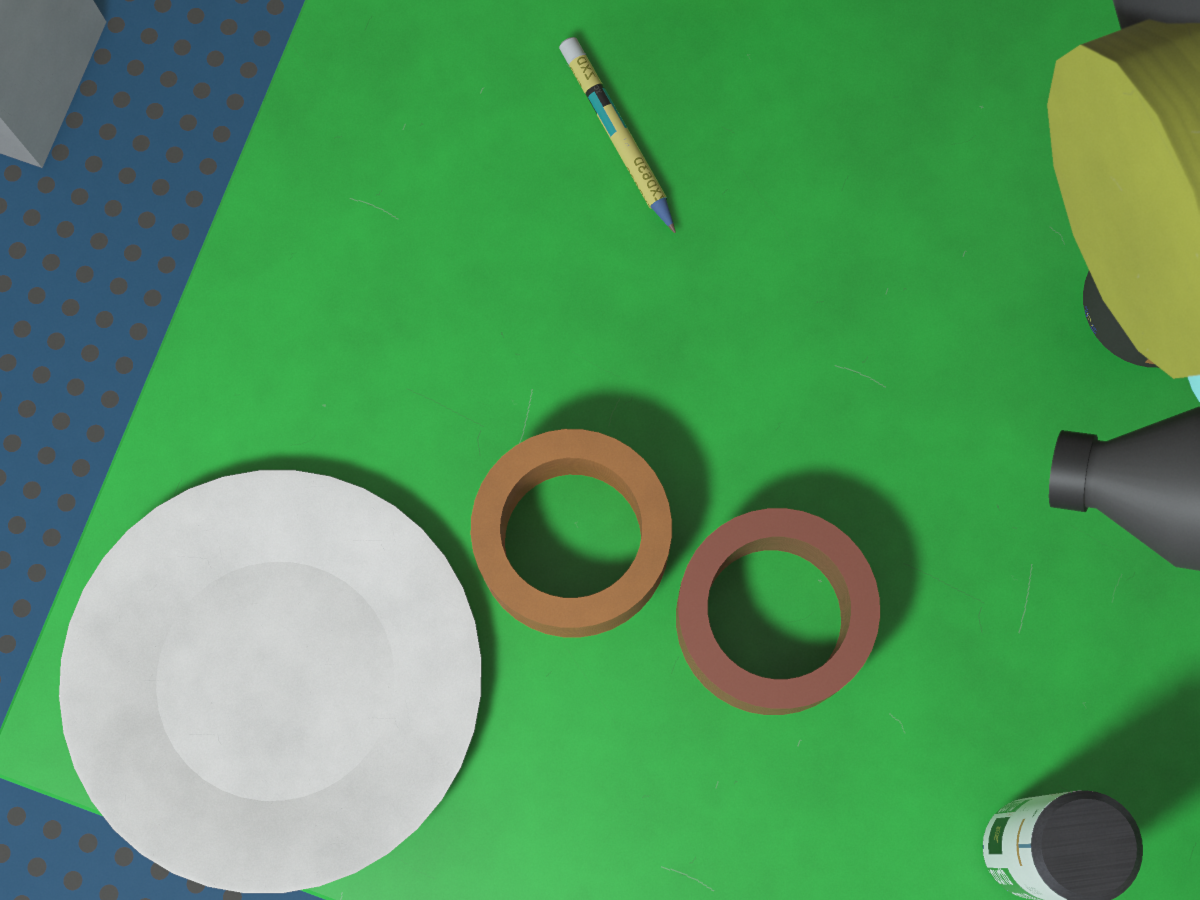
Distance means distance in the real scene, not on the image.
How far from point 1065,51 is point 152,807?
673 millimetres

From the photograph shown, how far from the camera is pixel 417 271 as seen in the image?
112.8 cm

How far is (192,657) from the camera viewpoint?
3.544 ft

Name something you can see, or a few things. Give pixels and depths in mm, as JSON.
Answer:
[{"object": "can", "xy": [1064, 847], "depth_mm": 928}]

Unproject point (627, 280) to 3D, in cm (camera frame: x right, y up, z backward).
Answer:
(1.6, 9.7, -112.6)

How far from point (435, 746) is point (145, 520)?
0.202m

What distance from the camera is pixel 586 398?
3.648 ft

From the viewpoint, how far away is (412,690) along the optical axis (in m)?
1.072

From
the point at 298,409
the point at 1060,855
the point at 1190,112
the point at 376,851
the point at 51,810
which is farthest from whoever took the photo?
the point at 51,810

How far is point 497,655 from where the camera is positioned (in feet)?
3.553

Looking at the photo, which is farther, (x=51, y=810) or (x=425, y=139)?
(x=51, y=810)

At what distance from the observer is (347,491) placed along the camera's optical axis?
1.082 metres

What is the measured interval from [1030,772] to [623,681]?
22.6 cm

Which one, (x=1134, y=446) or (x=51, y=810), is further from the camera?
(x=51, y=810)

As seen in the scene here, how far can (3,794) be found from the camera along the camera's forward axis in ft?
6.368

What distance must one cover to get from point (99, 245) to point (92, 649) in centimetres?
106.6

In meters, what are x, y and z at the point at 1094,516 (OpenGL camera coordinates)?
(0.276, -0.037, -1.096)

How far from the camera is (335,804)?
3.477ft
